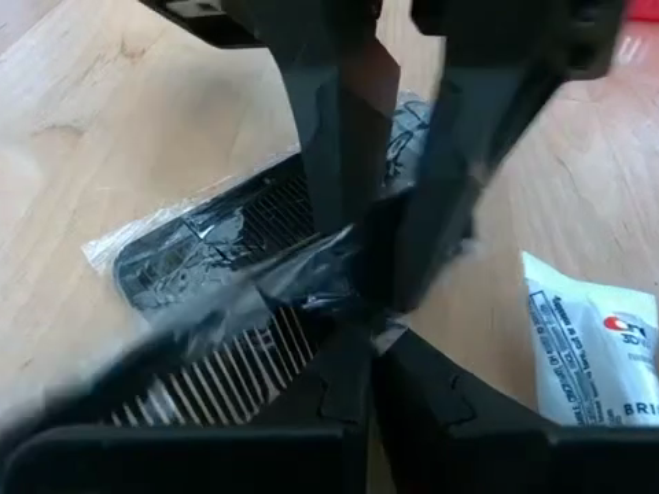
Q1. What's the range from the camera to pixel x=394, y=350?
A1. roughly 0.085 meters

Q2. Distance of pixel x=394, y=350 relative to pixel x=416, y=233?
A2. roughly 0.028 meters

Q3. Find the distance between pixel x=427, y=190 and the camera.
A3. roughly 0.095 meters

